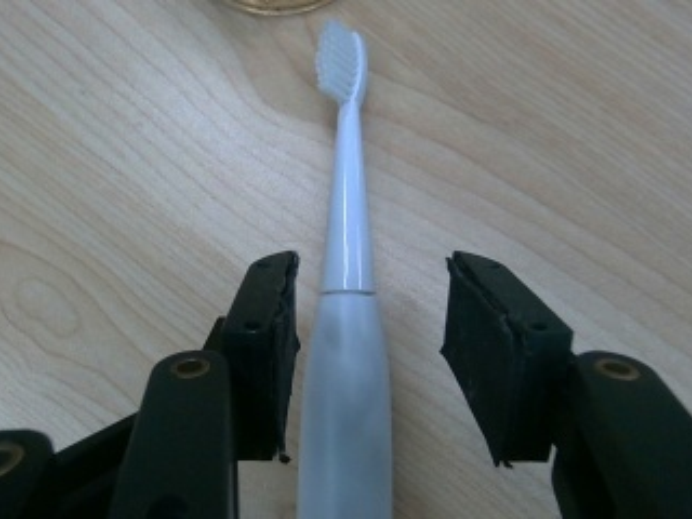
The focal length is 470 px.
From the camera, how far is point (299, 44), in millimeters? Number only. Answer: 157
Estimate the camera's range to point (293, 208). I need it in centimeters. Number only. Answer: 14.7
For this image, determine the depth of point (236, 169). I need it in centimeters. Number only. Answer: 15.0
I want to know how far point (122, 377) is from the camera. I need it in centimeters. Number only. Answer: 13.9
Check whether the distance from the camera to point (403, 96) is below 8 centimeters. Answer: no
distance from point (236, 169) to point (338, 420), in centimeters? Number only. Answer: 8.3
